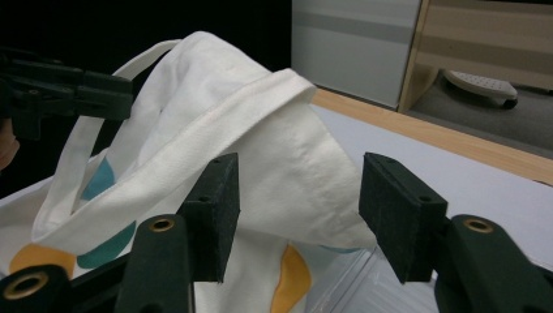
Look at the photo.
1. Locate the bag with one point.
(261, 131)
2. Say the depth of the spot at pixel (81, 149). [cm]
27.3 centimeters.
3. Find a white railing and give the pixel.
I don't see a white railing.
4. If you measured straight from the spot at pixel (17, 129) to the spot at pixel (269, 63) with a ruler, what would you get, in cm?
About 148.5 centimeters apart.
